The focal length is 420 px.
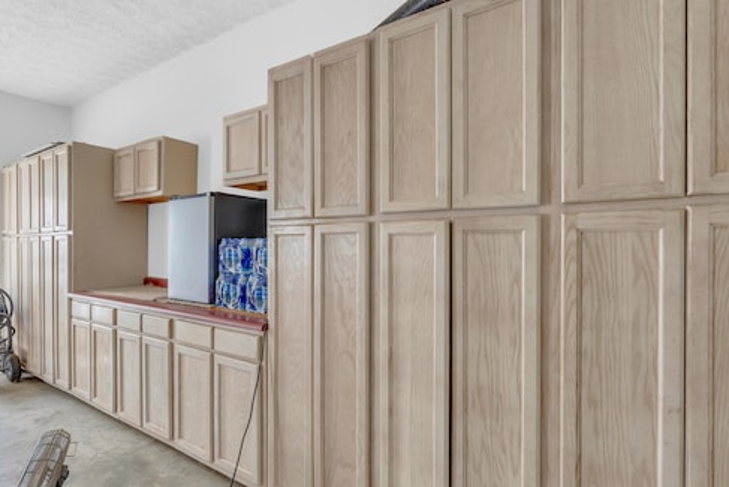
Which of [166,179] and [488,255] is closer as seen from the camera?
[488,255]

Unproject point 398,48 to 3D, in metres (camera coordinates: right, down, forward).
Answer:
(0.14, -0.80, 1.74)

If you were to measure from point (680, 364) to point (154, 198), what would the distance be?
3814 mm

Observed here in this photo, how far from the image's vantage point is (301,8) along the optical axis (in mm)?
2974

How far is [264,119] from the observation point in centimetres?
278

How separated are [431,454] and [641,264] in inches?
39.9

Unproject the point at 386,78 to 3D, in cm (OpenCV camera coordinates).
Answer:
(9, -69, 175)

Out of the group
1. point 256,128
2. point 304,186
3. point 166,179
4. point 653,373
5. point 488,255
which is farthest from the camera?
point 166,179

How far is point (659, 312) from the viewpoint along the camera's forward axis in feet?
4.09

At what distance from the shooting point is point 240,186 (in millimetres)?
3080

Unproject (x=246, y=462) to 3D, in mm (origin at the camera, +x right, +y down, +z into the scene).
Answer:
(-655, 1204, 2269)

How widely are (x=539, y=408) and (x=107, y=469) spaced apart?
2.59 metres

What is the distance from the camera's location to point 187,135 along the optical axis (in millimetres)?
3728

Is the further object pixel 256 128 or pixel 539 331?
pixel 256 128

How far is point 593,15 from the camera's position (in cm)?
133

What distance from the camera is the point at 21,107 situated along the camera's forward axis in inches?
187

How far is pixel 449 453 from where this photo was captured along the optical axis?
5.29 ft

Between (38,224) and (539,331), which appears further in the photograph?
(38,224)

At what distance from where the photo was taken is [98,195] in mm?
3753

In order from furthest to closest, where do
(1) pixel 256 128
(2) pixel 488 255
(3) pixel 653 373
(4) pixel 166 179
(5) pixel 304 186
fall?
(4) pixel 166 179 > (1) pixel 256 128 > (5) pixel 304 186 > (2) pixel 488 255 > (3) pixel 653 373

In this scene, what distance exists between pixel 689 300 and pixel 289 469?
1843 millimetres

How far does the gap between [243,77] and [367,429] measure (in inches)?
110

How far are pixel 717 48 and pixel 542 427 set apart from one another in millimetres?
1221
